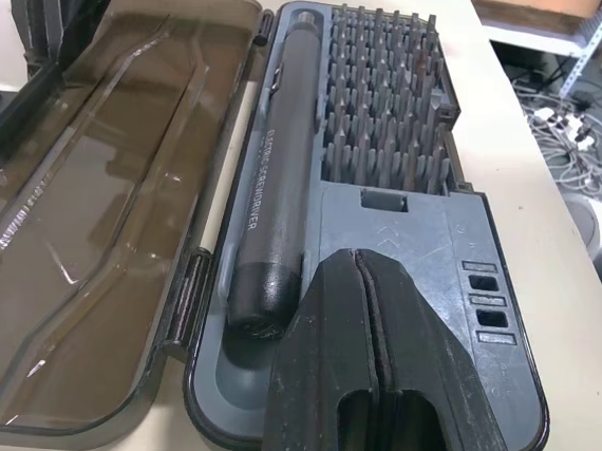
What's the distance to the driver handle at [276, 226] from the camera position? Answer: About 10.8 cm
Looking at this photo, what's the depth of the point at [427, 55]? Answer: About 18.4 cm
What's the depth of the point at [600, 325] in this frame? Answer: About 12.1 cm
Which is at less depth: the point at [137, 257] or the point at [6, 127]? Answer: The point at [137, 257]
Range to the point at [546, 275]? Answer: About 12.9 cm
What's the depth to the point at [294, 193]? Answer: About 11.9 cm
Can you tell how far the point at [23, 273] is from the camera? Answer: About 10.9 cm
